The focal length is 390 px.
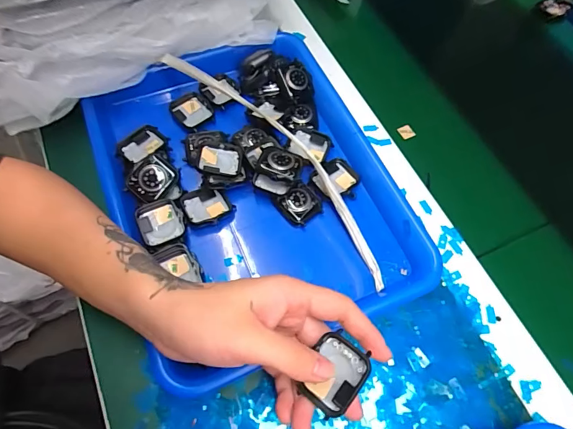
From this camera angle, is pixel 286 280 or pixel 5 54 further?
pixel 5 54

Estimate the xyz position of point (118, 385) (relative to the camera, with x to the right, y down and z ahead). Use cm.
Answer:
(-13.3, 13.6, 31.2)

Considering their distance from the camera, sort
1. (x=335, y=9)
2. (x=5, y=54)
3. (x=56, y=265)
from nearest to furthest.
(x=56, y=265) < (x=5, y=54) < (x=335, y=9)

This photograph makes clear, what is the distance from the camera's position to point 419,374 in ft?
1.043

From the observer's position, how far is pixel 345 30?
20.51 inches

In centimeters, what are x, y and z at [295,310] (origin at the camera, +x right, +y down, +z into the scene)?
(0.6, 6.2, 25.2)

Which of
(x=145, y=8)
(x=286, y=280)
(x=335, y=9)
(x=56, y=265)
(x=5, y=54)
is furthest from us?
(x=335, y=9)

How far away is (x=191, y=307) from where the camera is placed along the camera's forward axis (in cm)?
23.5

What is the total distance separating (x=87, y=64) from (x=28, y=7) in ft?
0.210

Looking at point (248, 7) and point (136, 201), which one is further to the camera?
point (248, 7)

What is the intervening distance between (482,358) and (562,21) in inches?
18.96

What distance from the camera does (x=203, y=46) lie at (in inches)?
16.80

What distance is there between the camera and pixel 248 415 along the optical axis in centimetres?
30.1

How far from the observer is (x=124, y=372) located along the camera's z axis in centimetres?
31.6

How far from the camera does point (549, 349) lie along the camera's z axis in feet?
1.101

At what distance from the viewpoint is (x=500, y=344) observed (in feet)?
1.088

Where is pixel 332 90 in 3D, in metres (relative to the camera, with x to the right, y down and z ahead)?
(0.049, -0.134, 0.425)

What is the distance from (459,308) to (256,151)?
0.238 m

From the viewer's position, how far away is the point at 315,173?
393 millimetres

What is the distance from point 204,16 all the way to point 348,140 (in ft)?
0.644

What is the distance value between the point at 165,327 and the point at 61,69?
273 millimetres

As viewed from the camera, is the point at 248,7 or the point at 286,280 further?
the point at 248,7

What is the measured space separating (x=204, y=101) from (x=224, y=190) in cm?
11.9
